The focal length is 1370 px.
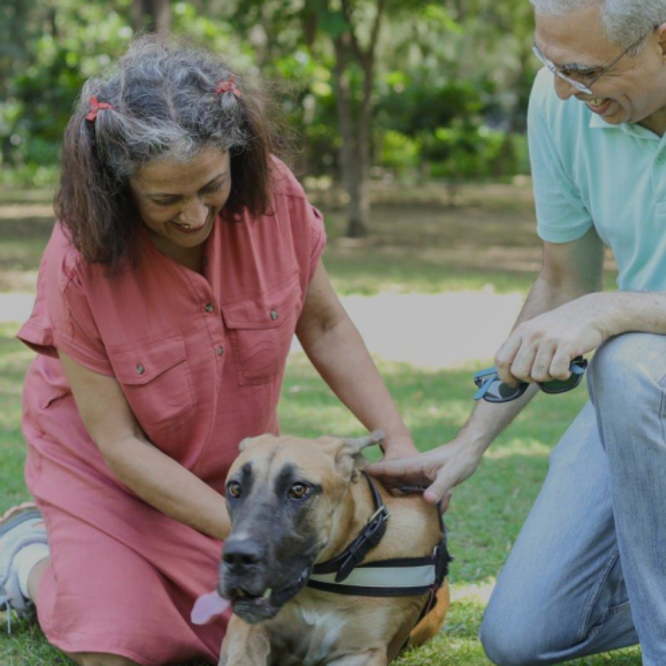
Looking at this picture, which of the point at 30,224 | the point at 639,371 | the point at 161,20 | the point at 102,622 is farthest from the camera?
the point at 30,224

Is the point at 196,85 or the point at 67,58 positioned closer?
the point at 196,85

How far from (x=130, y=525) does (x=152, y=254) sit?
0.80m

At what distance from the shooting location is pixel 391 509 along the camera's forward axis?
11.9 ft

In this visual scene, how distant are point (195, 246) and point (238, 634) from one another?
1.03 meters

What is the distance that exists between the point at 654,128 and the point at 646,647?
1.27 metres

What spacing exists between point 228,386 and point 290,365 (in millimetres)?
4850

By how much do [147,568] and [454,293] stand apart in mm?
8446

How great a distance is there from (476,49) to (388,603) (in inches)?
1290

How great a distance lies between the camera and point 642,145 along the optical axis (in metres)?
3.39

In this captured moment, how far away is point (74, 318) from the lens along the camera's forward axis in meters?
3.65

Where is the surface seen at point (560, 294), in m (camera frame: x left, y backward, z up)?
(-0.64, -3.86, 0.11)

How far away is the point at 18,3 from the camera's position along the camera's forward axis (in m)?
34.1

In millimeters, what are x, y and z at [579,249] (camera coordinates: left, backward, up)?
(-687, -3808, 234)

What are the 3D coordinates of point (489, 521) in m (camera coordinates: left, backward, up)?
(-0.60, -5.27, -0.73)

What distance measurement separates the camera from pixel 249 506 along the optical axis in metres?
3.17

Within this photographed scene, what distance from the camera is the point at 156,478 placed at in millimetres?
3712

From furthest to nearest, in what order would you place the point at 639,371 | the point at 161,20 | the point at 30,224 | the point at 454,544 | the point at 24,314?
the point at 30,224 → the point at 161,20 → the point at 24,314 → the point at 454,544 → the point at 639,371

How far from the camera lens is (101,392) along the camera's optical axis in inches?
146

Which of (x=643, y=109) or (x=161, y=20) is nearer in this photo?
(x=643, y=109)

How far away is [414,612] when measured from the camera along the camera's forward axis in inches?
142

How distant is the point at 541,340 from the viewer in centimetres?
308

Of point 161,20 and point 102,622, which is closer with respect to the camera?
point 102,622
